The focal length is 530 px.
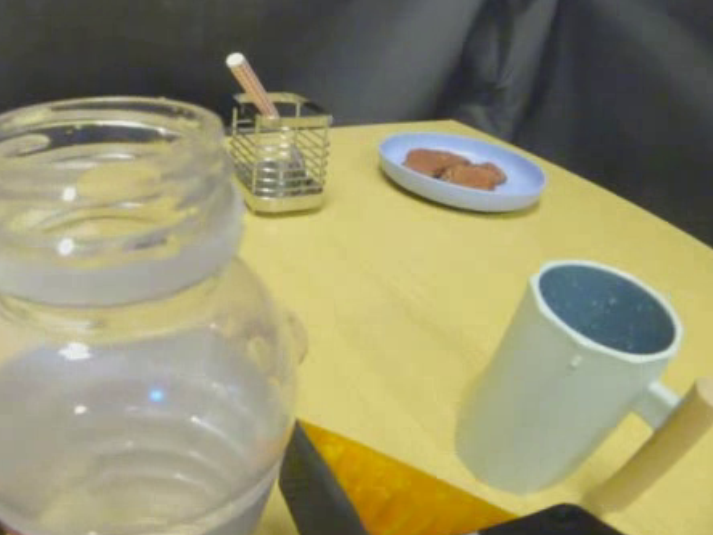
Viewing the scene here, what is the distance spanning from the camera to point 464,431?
25.1 cm

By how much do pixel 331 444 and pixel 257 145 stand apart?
0.352 meters

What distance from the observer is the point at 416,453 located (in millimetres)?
248

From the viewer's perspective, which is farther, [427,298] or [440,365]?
[427,298]

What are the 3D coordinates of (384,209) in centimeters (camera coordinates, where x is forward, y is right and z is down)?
(50.5, 2.8, -6.2)

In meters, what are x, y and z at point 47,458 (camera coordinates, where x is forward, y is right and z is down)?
(0.073, -0.049, 0.039)

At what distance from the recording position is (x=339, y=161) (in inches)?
24.40

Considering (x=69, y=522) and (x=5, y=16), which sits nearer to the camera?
(x=69, y=522)

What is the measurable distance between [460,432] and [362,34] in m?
0.748

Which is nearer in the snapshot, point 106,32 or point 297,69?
point 106,32

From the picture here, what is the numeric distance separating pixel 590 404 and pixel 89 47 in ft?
2.360

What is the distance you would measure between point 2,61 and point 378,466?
0.716 m

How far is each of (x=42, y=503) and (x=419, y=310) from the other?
0.985 feet

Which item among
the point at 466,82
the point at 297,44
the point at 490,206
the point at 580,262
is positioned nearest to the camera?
the point at 580,262

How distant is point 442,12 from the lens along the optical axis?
845 mm

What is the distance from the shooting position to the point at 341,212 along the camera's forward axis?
48.6 cm

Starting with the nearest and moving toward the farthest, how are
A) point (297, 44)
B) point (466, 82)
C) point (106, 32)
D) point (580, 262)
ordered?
point (580, 262), point (106, 32), point (297, 44), point (466, 82)

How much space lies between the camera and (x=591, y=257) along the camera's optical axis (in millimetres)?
468

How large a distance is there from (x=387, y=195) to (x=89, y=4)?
0.489 metres

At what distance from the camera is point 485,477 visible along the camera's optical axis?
0.779 ft

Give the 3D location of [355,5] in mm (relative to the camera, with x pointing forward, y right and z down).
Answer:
(759, 31, -475)

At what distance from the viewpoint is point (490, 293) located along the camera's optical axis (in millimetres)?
390

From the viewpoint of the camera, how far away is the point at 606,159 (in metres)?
1.081
